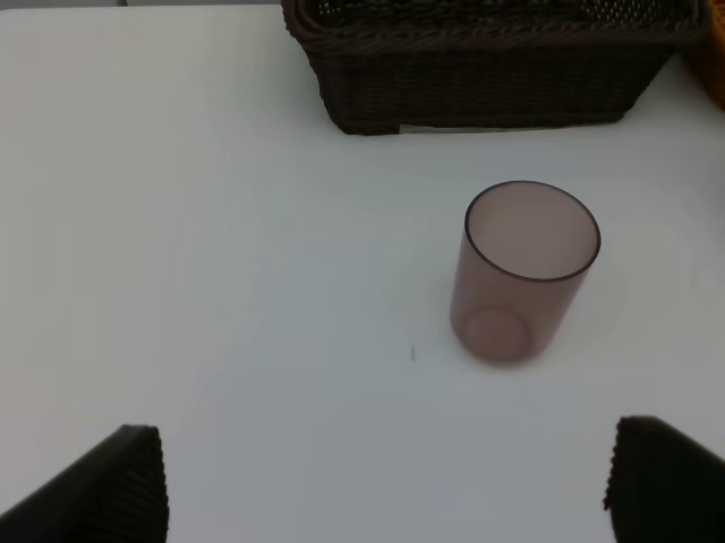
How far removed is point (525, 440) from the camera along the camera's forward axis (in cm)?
38.1

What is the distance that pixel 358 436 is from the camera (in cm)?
37.9

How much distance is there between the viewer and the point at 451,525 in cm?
35.1

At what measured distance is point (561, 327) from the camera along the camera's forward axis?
0.429 m

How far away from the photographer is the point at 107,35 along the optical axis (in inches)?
23.27

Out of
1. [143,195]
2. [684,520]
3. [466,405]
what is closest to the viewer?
[684,520]

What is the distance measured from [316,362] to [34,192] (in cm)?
23.8

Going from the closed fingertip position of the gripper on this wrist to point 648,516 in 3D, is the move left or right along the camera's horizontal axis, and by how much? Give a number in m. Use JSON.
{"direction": "right", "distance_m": 0.040}

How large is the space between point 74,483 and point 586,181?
471mm

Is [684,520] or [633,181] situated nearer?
[684,520]

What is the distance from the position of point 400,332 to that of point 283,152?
0.179 metres

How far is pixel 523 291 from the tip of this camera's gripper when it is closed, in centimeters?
22.7

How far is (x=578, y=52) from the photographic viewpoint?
0.471 meters

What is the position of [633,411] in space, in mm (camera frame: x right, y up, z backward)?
(151, -77, -394)

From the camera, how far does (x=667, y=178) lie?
0.515 m

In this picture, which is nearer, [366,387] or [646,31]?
[366,387]

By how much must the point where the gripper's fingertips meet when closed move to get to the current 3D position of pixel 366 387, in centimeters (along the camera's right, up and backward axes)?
(-0.4, -3.4, -27.4)

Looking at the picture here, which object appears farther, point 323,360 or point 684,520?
point 323,360

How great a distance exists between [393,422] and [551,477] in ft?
0.290

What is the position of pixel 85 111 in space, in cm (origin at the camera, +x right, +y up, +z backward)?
(-21.6, 12.6, -53.1)

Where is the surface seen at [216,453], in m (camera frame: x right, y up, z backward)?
(-0.081, -0.095, -0.370)

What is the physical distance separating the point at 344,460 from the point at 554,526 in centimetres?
11.2

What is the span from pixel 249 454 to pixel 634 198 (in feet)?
1.068

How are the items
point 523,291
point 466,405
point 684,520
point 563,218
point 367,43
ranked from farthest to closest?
point 367,43
point 466,405
point 563,218
point 523,291
point 684,520

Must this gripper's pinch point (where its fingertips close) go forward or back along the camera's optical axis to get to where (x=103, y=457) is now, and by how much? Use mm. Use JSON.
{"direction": "back", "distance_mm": 20}

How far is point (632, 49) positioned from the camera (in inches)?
18.62

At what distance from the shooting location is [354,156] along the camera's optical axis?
0.516 metres
